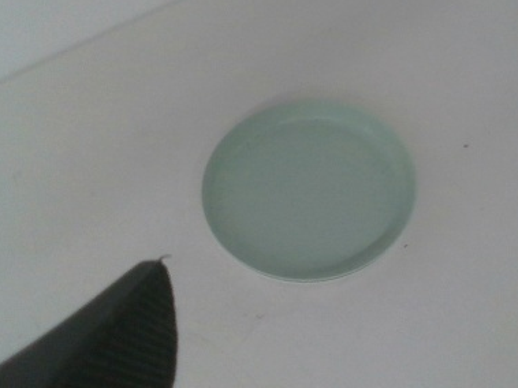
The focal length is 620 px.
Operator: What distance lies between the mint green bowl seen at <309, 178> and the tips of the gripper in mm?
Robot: Close to 436 mm.
